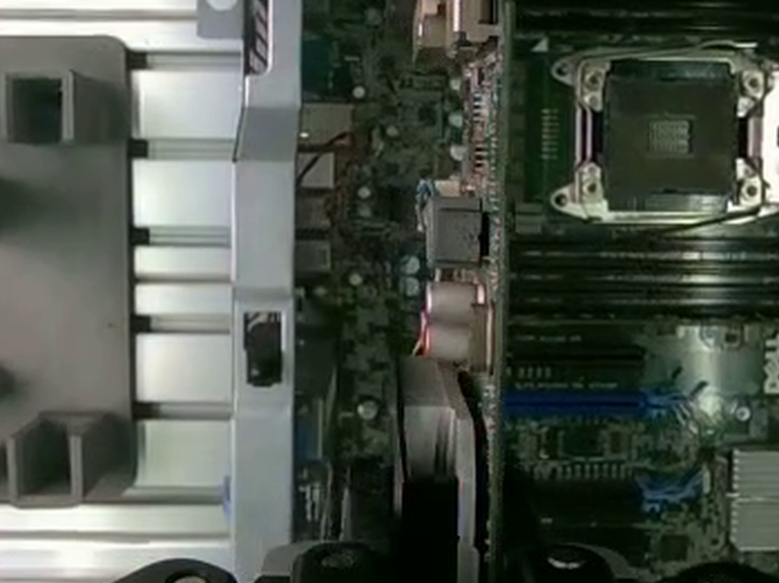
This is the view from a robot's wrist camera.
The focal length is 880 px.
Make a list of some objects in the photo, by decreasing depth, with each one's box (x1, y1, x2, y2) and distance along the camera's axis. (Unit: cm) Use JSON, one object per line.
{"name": "blue plastic part", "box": [504, 384, 690, 420], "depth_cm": 38.4}
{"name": "blue plastic part", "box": [636, 471, 705, 514], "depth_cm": 37.8}
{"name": "blue plastic part", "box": [295, 418, 321, 465], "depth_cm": 27.2}

